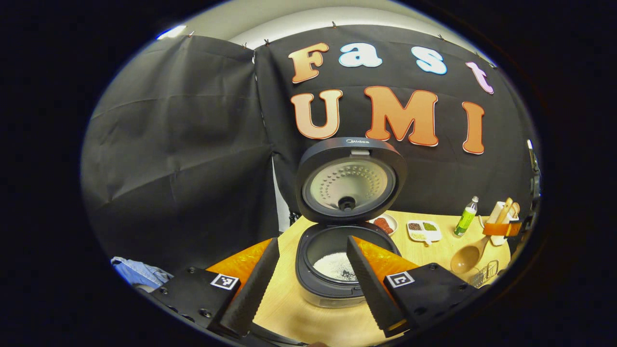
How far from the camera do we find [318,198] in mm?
355

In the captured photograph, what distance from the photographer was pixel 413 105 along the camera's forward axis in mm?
523

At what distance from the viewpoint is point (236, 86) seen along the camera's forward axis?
0.722 m

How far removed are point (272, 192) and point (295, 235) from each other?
2.046 feet

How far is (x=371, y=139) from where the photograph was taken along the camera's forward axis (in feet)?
0.802

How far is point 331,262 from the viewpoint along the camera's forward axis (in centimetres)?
35.4

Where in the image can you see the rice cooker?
(338, 270)

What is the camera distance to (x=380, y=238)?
0.330m

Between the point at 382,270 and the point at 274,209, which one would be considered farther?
the point at 274,209

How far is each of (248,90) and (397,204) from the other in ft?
3.917

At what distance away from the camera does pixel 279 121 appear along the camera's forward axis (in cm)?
97.5

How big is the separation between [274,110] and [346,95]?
50.1 centimetres

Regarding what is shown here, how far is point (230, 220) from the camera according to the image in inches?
30.88

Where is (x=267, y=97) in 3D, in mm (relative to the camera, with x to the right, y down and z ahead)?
(-284, -619, 920)

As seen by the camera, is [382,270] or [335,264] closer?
[382,270]

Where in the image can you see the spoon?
(465, 260)

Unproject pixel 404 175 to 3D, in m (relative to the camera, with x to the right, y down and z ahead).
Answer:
(0.191, 0.000, 0.264)

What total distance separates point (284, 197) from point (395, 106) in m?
1.053

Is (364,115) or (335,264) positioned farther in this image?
(364,115)
